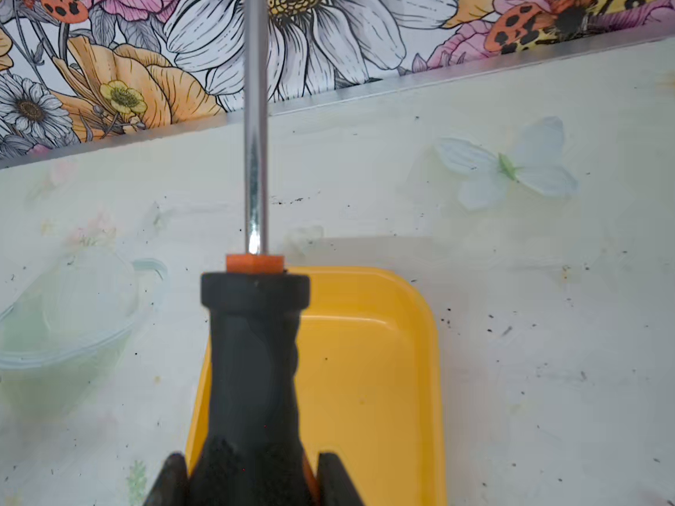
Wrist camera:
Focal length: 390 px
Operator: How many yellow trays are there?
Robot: There is one yellow tray.
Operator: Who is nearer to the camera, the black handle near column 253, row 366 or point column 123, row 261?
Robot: black handle near column 253, row 366
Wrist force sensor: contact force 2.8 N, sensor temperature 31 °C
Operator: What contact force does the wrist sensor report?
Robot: 2.8 N
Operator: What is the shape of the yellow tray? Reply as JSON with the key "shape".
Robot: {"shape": "rectangular with rounded corners"}
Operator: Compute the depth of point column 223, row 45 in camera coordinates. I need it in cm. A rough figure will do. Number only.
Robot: 45
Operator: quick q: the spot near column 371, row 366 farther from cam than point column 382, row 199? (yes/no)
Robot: No.
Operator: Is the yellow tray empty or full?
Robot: It looks empty
